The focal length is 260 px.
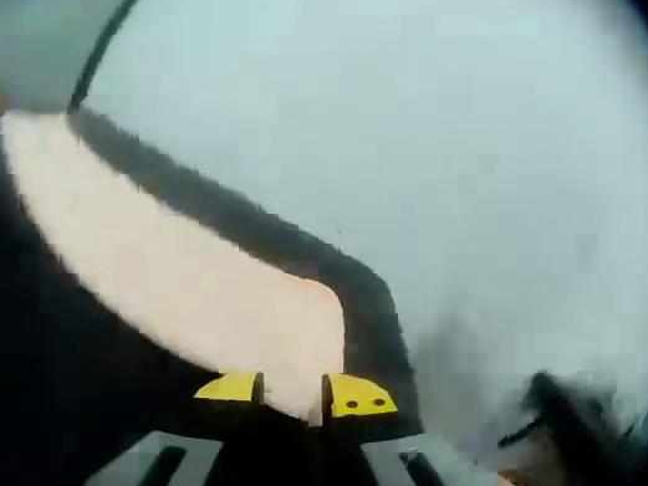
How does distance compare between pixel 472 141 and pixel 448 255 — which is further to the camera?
pixel 448 255

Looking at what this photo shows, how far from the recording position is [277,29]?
43.8 cm

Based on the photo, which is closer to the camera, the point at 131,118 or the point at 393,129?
the point at 393,129

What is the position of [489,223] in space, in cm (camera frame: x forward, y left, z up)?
(50.7, -37.6, 4.8)

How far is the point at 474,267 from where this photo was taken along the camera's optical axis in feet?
1.773

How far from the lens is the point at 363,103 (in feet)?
1.560

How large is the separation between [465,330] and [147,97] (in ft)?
3.580

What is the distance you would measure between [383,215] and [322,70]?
34.1cm

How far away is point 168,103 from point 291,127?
36.5cm

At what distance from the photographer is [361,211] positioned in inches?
22.27

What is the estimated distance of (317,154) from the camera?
1.735 ft

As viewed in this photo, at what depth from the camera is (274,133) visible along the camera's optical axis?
52.8 centimetres

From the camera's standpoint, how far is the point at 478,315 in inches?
22.43

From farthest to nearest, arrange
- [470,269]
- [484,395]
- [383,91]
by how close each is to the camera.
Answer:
[484,395], [470,269], [383,91]

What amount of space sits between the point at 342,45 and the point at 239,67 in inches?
9.35

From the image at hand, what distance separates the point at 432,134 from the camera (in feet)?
1.581

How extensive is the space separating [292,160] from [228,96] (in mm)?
227

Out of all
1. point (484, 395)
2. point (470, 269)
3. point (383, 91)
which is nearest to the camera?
point (383, 91)

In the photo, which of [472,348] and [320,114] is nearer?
[320,114]

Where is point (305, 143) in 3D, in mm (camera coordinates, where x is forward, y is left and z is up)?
(525, 36, 211)

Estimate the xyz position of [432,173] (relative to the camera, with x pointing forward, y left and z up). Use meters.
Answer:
(0.511, -0.232, 0.148)

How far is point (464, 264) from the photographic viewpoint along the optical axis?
54.5cm

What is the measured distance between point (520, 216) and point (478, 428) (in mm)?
797
